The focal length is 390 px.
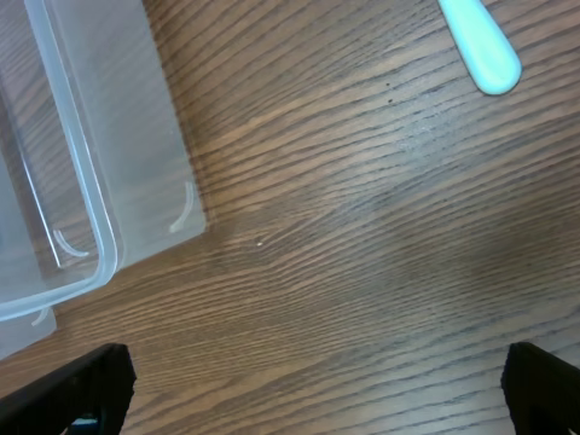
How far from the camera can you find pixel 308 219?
0.823 feet

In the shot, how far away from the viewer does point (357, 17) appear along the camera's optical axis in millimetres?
222

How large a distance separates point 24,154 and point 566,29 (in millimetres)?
399

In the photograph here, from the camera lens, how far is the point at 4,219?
14.54 inches

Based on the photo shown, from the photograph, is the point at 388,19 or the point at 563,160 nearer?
the point at 563,160

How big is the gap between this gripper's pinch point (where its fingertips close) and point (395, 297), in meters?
0.153

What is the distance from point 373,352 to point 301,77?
6.97 inches

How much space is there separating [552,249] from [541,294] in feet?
0.082

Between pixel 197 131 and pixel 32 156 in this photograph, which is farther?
pixel 32 156

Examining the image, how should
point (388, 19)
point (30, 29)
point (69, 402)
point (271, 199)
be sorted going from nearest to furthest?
point (69, 402), point (388, 19), point (271, 199), point (30, 29)

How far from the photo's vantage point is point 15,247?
0.368 metres

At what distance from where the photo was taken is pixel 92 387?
0.082 meters

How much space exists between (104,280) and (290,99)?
0.481 feet

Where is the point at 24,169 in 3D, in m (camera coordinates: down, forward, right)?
(-0.041, 0.349, -0.228)

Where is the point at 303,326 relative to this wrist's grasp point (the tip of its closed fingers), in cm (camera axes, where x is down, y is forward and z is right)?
(3.9, 16.8, 0.4)

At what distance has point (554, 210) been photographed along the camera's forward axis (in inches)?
7.68

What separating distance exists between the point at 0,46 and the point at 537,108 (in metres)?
0.406

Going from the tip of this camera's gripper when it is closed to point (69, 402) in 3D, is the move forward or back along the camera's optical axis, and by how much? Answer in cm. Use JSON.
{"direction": "back", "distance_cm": 2.0}

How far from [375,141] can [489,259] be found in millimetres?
92

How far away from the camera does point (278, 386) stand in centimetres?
27.7

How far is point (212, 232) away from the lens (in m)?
0.281

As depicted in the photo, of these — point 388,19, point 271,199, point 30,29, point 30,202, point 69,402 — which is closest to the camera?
point 69,402

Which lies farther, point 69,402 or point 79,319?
point 79,319

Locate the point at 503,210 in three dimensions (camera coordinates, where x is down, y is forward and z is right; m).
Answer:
(-0.004, 0.205, 0.115)

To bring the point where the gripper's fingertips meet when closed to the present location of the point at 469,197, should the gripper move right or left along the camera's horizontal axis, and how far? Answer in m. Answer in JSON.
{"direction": "right", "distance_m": 0.094}

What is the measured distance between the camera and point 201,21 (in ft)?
0.861

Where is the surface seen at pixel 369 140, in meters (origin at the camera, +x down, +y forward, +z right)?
(-0.045, 0.229, 0.047)
